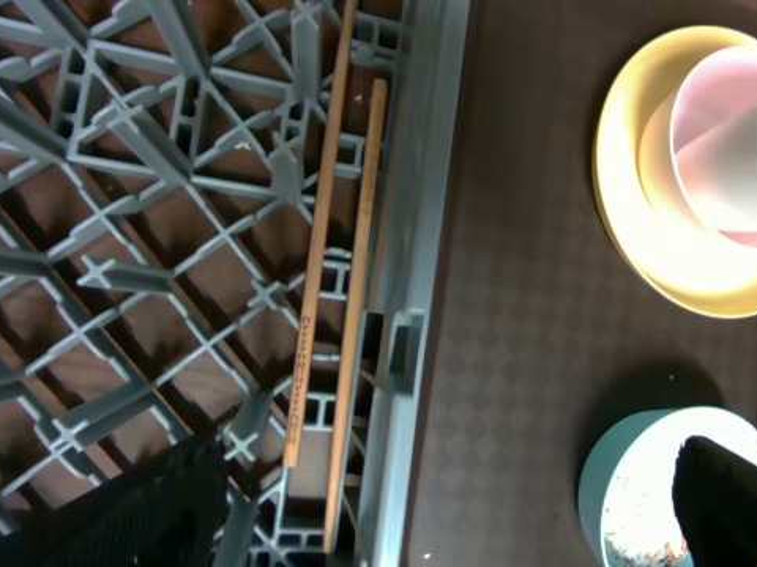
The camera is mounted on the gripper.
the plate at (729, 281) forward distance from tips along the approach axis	9.0 in.
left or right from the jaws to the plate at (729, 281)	Right.
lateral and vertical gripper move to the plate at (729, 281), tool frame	Right by 7.3 in; down by 2.8 in.
